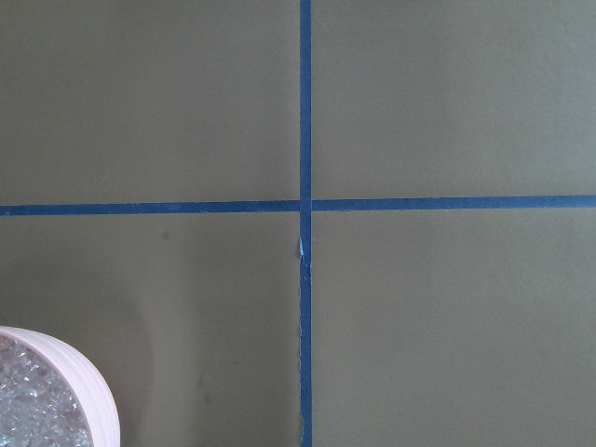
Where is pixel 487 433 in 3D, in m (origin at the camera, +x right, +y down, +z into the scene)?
(0.157, 0.177, 0.359)

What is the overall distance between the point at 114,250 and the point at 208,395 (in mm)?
159

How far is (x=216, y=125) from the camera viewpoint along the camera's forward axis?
40.3 centimetres

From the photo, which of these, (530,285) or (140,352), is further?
(140,352)

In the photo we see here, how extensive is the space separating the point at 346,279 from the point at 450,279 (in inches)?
3.49

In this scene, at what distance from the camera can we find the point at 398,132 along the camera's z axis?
0.39 meters

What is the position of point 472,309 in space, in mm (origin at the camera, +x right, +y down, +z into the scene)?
(148, 75, 368)

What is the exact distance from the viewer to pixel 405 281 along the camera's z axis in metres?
0.38

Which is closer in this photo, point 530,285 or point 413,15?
point 530,285

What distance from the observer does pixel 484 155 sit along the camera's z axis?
1.235 feet

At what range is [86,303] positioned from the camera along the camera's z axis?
402mm

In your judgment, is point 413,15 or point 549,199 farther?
point 413,15

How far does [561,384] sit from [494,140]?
21.3cm

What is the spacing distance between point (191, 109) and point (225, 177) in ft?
0.24

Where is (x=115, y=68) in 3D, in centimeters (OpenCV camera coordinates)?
(-17.8, -14.9, 41.8)

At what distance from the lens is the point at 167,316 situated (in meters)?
0.39

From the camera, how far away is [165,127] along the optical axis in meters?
0.41

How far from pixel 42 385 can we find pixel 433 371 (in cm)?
32.4

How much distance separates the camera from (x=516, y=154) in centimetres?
37.4

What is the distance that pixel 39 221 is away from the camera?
1.357 ft

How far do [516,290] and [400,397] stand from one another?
0.13 m
